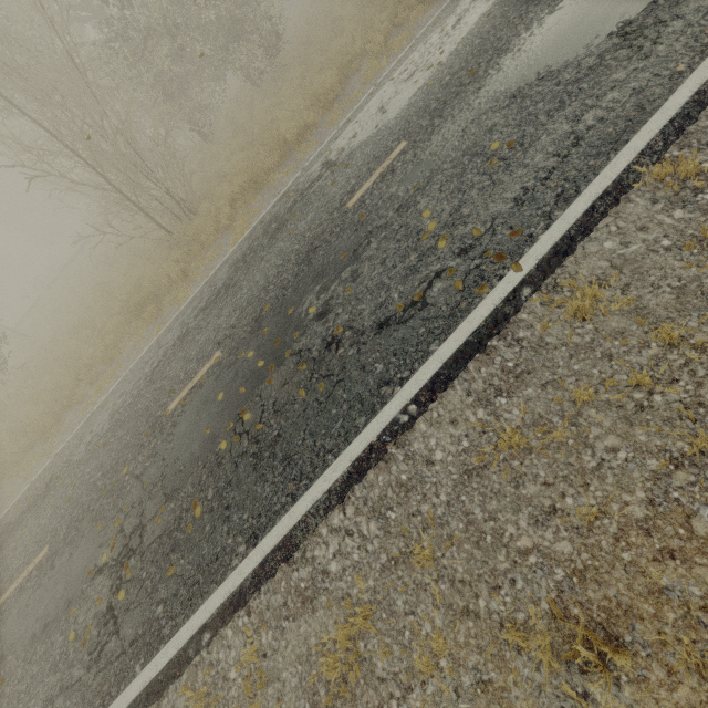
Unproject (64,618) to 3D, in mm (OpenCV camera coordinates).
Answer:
(-4309, 3947, 5273)

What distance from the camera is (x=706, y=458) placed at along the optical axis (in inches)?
90.9

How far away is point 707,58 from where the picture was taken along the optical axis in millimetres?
3584

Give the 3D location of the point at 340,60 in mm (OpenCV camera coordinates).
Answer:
(-455, -9658, 11641)

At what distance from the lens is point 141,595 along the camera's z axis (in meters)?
4.58

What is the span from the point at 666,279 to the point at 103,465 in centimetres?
908

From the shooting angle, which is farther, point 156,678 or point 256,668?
point 156,678

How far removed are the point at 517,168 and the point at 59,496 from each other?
10438mm

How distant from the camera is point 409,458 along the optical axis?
3.51 metres

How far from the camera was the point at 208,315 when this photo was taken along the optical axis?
302 inches

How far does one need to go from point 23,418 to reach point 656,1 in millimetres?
20687

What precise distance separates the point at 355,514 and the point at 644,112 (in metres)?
5.13

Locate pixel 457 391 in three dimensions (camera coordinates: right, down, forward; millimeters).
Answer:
(1035, 371, 3543)

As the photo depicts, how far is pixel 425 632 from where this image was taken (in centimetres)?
275

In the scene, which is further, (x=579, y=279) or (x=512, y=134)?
(x=512, y=134)

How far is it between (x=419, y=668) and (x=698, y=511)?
2.15 metres

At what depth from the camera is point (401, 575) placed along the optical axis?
305cm

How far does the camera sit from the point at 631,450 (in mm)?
2553

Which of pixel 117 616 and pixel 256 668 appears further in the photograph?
pixel 117 616

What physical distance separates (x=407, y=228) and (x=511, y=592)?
14.0 feet

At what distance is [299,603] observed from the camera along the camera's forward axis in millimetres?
3465

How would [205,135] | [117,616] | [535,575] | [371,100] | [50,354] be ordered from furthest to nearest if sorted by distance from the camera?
[205,135] → [50,354] → [371,100] → [117,616] → [535,575]

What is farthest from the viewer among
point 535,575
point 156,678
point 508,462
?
point 156,678
